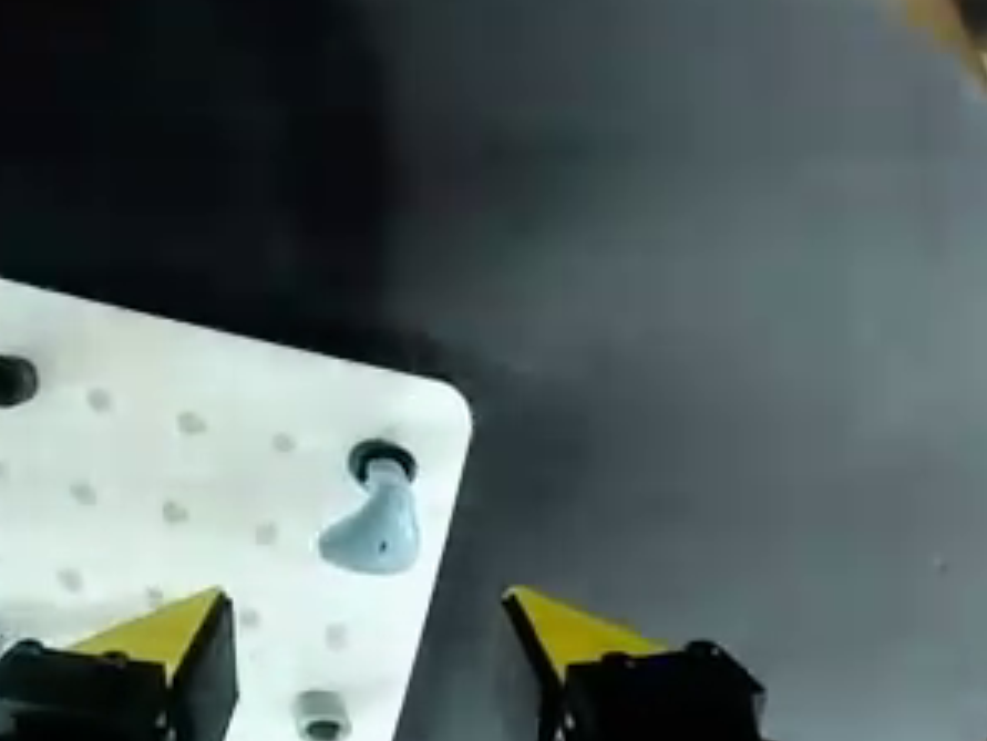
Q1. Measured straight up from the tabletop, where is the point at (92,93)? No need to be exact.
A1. 0.00m

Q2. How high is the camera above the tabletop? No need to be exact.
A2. 0.16m

